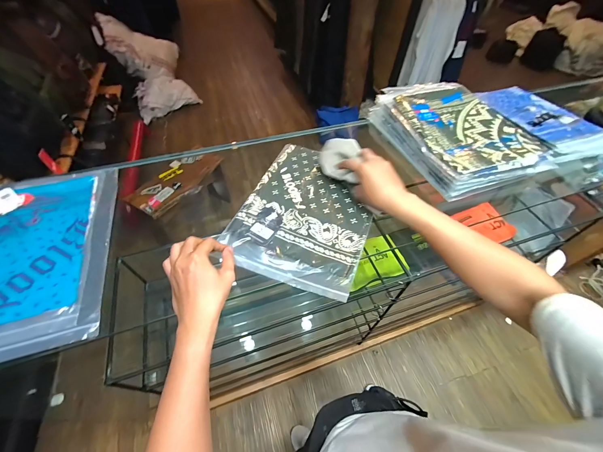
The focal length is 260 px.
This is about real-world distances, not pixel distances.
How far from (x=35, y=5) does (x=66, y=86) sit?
42.3 centimetres

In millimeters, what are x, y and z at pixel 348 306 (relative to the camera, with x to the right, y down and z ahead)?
(268, 463, 1471)

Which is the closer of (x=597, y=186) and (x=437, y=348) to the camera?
(x=597, y=186)

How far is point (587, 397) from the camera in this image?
0.794 ft

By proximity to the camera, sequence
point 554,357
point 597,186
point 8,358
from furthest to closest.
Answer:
point 597,186, point 8,358, point 554,357

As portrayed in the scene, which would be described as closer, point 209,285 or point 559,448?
point 559,448

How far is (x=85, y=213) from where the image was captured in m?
0.483

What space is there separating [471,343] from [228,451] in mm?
1374

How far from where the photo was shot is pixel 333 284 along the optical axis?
1.337 feet

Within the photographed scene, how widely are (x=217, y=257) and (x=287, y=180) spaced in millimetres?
227

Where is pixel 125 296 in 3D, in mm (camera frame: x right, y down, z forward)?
(-539, 216, 783)

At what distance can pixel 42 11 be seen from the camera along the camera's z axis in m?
1.502

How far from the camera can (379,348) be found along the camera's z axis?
4.705 feet

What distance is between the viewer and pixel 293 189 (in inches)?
21.46

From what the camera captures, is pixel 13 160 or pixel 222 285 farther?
pixel 13 160

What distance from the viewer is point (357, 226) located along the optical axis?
491mm

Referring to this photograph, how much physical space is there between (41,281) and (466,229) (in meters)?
0.682

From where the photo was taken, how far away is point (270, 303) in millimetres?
1792

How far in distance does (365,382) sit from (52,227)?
1431 mm

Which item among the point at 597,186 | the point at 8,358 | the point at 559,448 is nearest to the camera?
the point at 559,448

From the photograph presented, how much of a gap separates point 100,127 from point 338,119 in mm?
1808

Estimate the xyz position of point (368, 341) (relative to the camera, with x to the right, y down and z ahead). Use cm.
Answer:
(37.9, 64.8, 144.2)

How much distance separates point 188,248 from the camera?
0.392m
